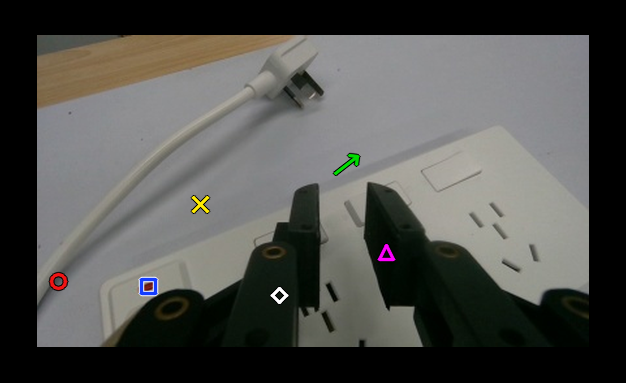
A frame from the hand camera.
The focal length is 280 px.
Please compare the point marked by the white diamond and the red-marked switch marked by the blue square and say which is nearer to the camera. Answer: the point marked by the white diamond
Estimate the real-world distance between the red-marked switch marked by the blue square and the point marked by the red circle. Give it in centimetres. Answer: 6.4 centimetres
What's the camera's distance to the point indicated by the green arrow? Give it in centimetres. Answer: 17.8 centimetres
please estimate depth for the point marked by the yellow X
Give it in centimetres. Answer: 15.8 centimetres
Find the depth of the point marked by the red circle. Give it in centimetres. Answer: 13.5 centimetres
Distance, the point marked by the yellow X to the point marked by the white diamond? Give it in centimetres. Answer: 11.7 centimetres
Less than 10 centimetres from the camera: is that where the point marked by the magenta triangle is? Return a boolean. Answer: true
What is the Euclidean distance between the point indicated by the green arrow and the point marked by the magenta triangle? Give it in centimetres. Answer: 10.6 centimetres
